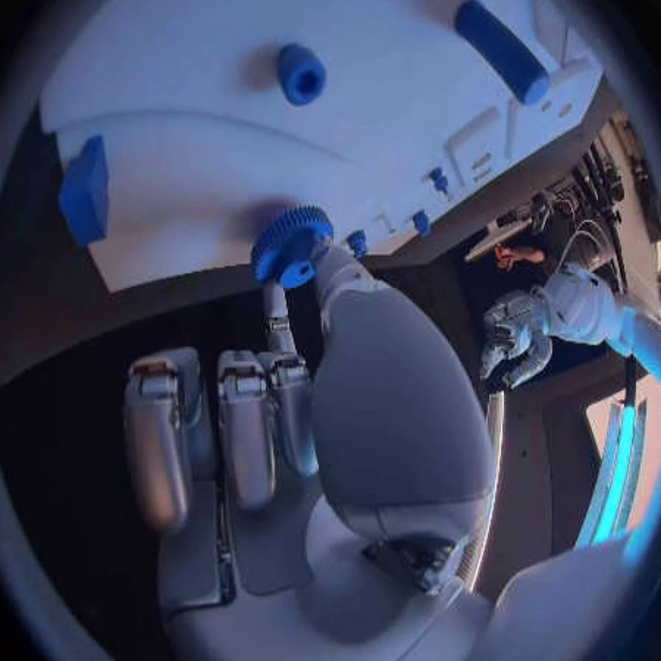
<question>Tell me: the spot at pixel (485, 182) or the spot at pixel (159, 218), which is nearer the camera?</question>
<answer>the spot at pixel (159, 218)</answer>
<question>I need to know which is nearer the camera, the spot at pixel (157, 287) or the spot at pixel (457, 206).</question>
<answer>the spot at pixel (157, 287)</answer>
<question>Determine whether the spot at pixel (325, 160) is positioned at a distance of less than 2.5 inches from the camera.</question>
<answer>no</answer>
